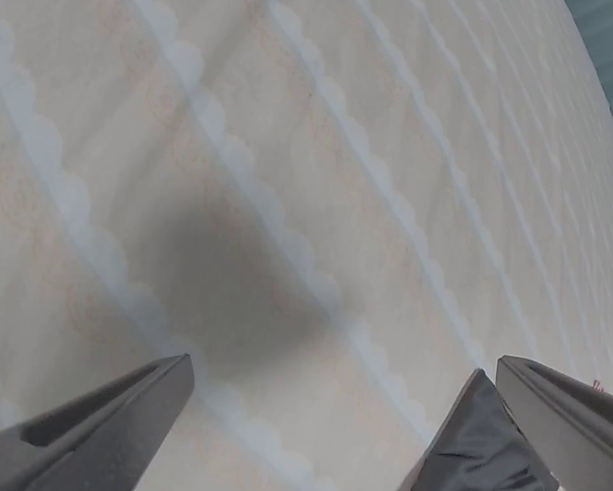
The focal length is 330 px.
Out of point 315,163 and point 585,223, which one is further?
point 585,223

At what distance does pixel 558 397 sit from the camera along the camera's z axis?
6.0 centimetres

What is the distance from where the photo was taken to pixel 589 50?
0.883 metres

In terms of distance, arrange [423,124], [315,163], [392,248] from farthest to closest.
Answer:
[423,124], [392,248], [315,163]

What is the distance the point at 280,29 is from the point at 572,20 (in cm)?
108.2

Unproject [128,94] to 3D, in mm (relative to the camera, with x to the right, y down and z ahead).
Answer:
(-84, -67, 135)

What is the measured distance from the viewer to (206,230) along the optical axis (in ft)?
0.505

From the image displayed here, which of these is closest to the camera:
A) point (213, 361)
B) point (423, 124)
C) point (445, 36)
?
point (213, 361)

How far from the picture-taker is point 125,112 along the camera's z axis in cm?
13.5

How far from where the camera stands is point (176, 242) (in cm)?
14.7

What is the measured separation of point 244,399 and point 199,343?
0.121 feet

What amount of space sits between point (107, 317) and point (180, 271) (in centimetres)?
3.7

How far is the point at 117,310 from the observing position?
13.3cm

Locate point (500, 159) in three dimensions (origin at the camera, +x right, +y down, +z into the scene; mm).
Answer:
(195, -83, 291)

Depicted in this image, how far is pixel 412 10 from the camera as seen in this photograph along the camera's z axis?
9.44 inches

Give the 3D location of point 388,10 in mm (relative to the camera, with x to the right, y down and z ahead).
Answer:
(64, -191, 224)

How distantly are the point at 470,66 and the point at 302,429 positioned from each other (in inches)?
13.43

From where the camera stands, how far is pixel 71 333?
0.122 meters

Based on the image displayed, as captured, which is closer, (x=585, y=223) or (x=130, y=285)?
(x=130, y=285)

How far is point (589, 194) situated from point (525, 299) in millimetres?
352

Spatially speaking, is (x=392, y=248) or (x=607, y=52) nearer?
(x=392, y=248)

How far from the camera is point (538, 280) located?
1.046 feet

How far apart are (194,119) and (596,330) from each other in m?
0.664
